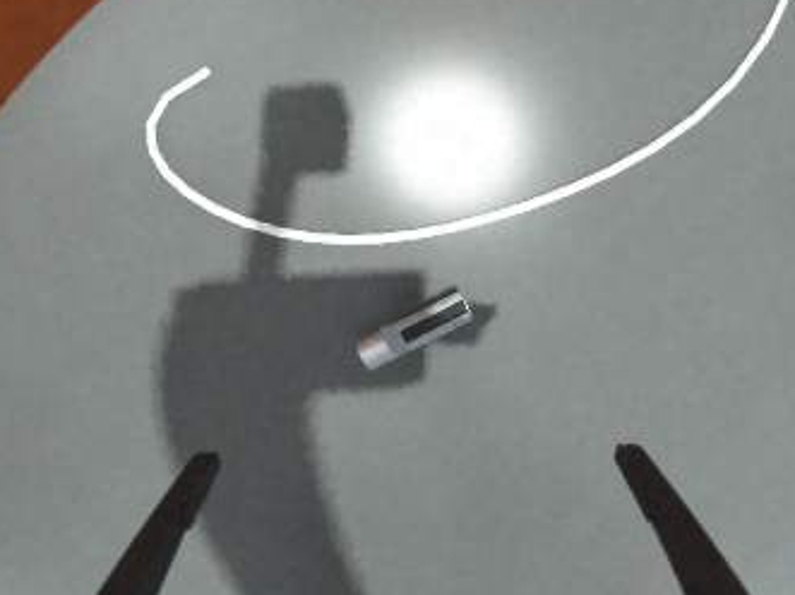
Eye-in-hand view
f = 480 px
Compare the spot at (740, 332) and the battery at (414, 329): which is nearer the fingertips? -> the battery at (414, 329)
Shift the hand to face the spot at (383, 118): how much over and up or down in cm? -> left: 1.3 cm, then up: 7.6 cm
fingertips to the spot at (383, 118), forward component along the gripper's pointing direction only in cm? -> 11.1 cm
